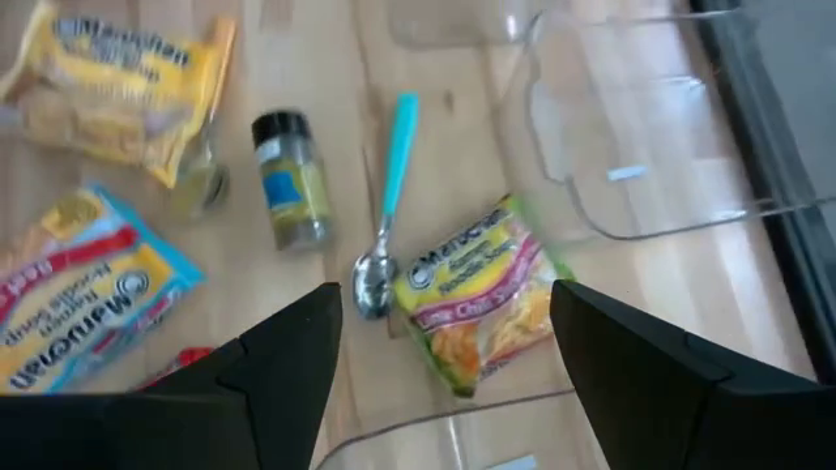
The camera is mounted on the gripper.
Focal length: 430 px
Looking at the image, the ramen packet is positioned relative to the spice jar in this vertical direction: down.
In camera directions, the teal-handled spoon located at (389,196) must be moved to the spice jar located at (289,176) by 69 millimeters to the left, 11 millimeters up and 41 millimeters back.
The spice jar lies, in relation to the ramen packet, on the left side of it in the image.
